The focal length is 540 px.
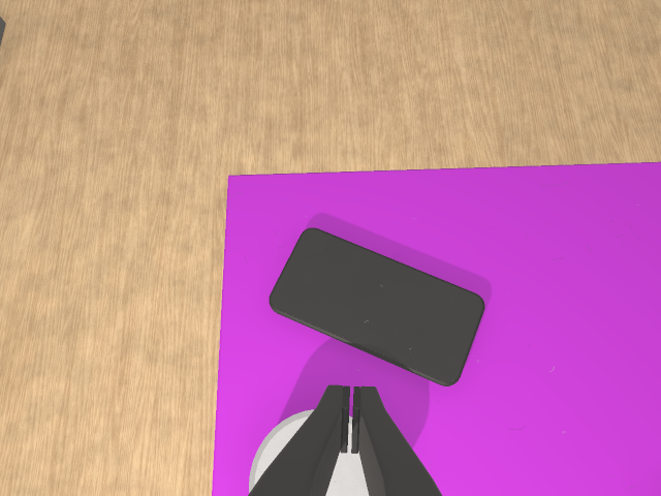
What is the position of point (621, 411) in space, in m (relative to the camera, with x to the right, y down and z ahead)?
(0.202, 0.114, 0.365)

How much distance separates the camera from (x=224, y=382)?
38.3cm

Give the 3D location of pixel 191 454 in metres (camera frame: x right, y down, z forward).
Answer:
(-0.306, 0.456, 1.212)

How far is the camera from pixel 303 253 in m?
0.407

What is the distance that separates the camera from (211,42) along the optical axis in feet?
5.327

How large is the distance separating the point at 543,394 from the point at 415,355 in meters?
0.094

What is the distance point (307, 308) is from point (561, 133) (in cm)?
131.5

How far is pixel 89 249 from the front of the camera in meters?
1.398

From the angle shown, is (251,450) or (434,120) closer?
(251,450)

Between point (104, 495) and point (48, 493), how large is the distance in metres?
0.123

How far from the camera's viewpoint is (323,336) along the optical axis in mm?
392

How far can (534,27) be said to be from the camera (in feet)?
5.274

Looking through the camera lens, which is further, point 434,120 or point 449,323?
point 434,120

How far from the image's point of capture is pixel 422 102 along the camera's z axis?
4.998ft

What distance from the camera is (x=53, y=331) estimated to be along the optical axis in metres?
1.325

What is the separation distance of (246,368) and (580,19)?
167.3cm

